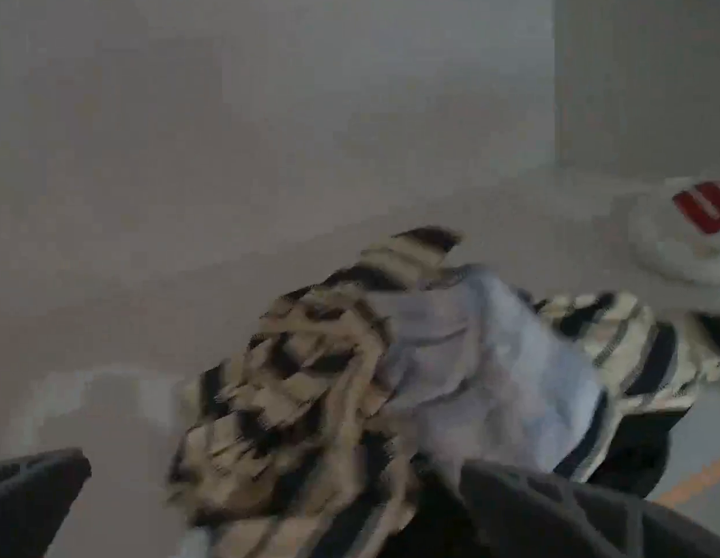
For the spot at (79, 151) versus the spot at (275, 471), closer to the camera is the spot at (275, 471).
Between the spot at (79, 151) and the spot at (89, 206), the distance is 6.2 cm.
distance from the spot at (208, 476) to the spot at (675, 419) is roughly 26.8 cm
